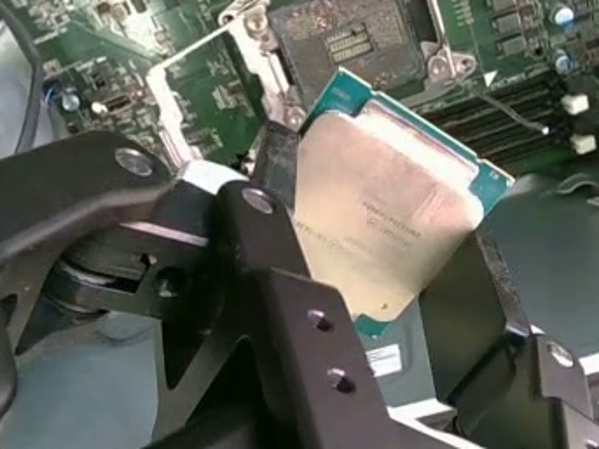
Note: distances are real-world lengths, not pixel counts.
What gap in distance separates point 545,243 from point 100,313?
0.234 metres

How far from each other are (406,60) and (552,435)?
0.813 ft

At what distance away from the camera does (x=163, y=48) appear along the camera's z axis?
12.78 inches

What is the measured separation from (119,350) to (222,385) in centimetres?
27.7

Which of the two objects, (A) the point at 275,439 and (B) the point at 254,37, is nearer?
(A) the point at 275,439

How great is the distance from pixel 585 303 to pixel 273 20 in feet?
0.580

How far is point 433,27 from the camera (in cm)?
31.0

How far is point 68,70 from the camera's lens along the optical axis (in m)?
0.332

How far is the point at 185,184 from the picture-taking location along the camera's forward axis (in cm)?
11.6

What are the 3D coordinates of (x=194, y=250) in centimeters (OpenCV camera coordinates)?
(-1.5, 0.4, 10.3)

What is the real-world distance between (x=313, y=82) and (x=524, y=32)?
0.097 m

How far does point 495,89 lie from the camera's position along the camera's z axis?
32.1cm

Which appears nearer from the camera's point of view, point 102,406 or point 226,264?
point 226,264

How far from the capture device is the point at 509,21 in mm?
303

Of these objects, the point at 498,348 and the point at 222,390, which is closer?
the point at 222,390

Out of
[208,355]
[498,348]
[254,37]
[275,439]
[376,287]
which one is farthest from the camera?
[254,37]

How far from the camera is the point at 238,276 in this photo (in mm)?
93

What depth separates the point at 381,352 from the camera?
0.269 metres

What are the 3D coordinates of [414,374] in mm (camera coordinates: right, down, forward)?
(42, 55, 250)

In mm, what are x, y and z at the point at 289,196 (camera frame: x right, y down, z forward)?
(-2, -5, 121)

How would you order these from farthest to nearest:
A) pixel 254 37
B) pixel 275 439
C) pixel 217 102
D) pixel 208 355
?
pixel 217 102 > pixel 254 37 > pixel 208 355 > pixel 275 439

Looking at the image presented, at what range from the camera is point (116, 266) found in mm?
102
